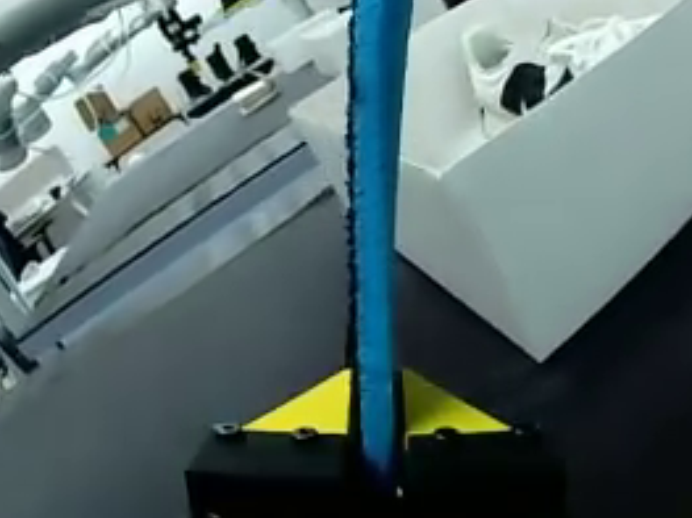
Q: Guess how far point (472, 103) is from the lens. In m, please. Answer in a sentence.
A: The range from the camera to point (472, 103) is 0.629 m.
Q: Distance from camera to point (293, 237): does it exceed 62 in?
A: No.
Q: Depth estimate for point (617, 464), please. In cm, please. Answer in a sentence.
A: Point (617, 464) is at a depth of 23.3 cm.
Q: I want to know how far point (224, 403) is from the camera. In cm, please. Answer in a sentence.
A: Point (224, 403) appears at a camera distance of 46.7 cm.
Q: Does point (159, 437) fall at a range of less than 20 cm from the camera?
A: No.
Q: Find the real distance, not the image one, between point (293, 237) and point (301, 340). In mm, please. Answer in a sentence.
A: As the crow flies, point (293, 237) to point (301, 340) is 227 mm.
